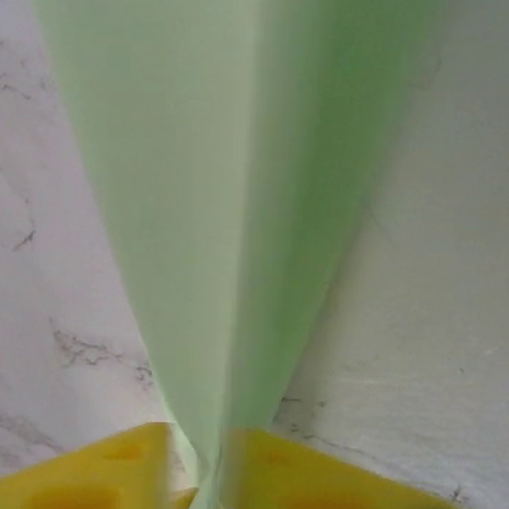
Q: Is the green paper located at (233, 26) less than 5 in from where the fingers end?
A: yep
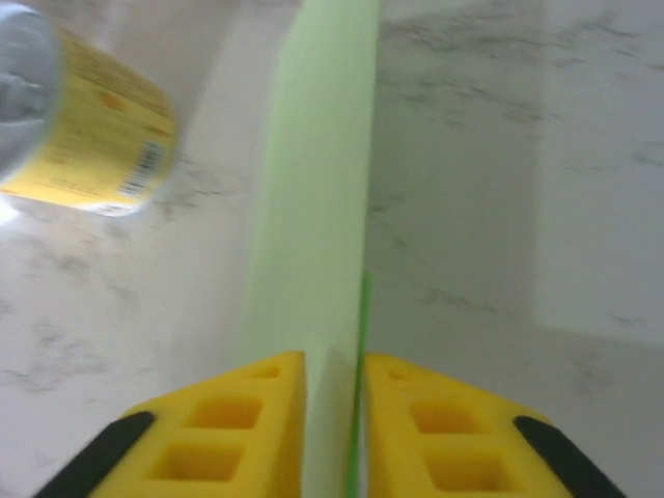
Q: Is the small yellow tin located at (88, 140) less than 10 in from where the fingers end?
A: yep
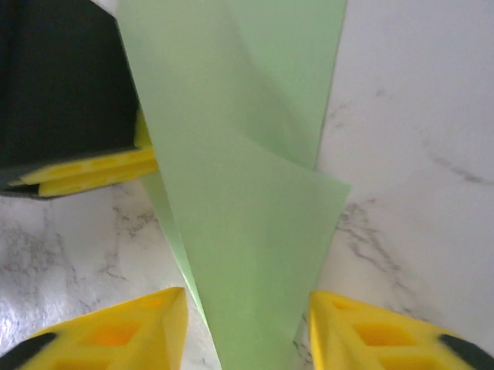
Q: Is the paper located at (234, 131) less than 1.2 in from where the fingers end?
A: nope
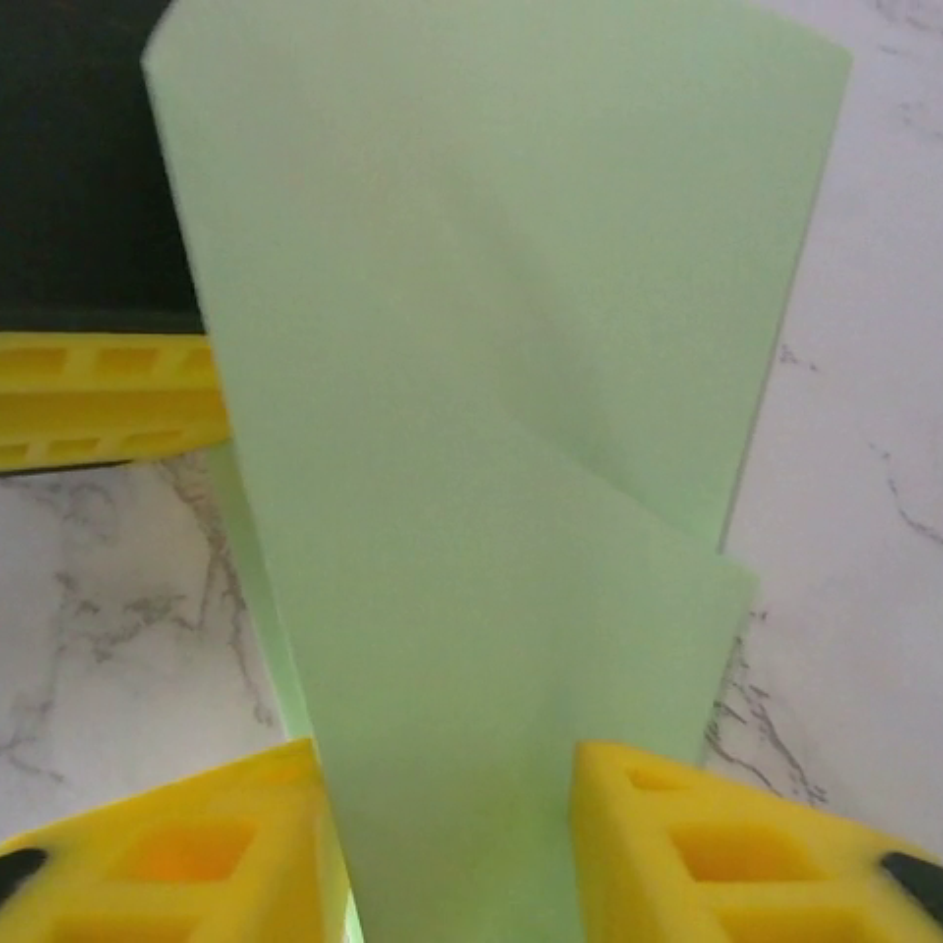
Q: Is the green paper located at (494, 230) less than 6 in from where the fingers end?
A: yep
